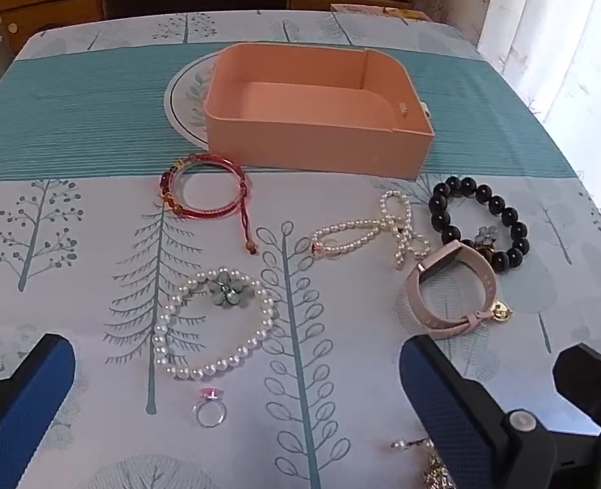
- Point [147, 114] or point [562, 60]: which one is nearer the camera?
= point [147, 114]
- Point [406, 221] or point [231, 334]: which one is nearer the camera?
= point [231, 334]
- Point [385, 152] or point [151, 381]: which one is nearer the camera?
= point [151, 381]
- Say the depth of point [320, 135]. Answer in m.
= 0.283
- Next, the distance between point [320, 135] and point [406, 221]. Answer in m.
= 0.089
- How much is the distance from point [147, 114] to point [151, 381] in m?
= 0.245
